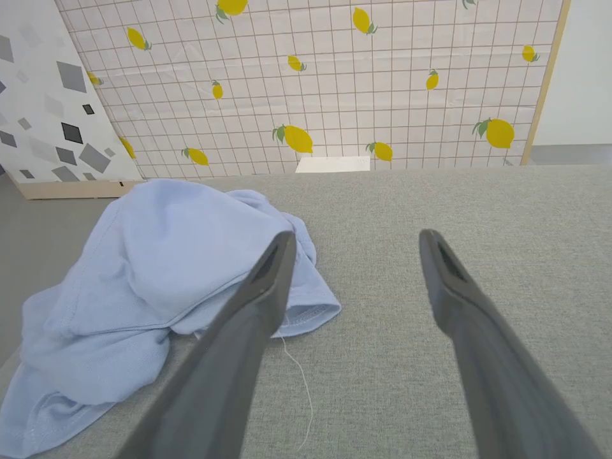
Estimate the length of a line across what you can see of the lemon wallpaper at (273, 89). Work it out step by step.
True size ≈ 125.3 cm
Edges: (96, 89), (539, 89)
Size in pixels = 539 - 96 = 443 px
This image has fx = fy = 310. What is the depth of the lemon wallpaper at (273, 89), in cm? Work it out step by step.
Depth = focal length * true size / size in pixels = 310 * 125.3 / 443 = 87.7 cm
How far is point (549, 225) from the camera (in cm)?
31.1
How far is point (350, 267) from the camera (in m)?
0.29
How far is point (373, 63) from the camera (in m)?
0.81
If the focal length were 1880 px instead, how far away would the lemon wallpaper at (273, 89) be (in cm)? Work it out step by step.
Depth = focal length * true size / size in pixels = 1880 * 125.3 / 443 = 531.7 cm
